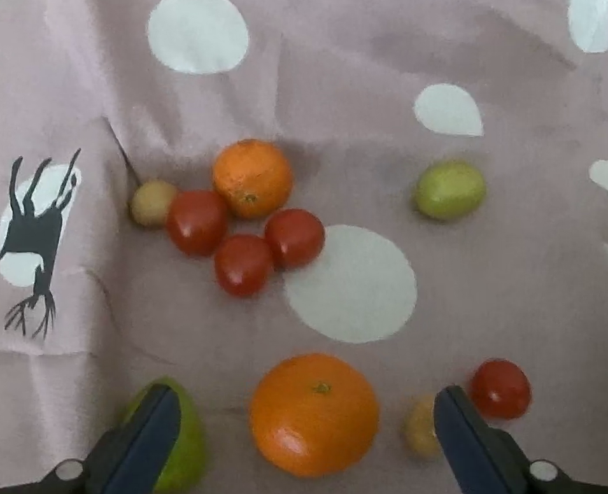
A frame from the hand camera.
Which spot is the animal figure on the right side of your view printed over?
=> The animal figure is on the left, over a pale spot there.
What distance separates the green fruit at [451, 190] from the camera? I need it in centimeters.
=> 20.8
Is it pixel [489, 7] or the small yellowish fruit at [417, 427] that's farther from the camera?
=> pixel [489, 7]
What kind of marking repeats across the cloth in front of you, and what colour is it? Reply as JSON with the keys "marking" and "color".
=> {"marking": "rounded spots", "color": "pale white"}
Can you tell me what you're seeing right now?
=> I see two oranges, four red tomatoes and a few small green and brownish fruits spread on a dusty pink cloth with pale spots, with my dark gripper fingers at the bottom of the view.
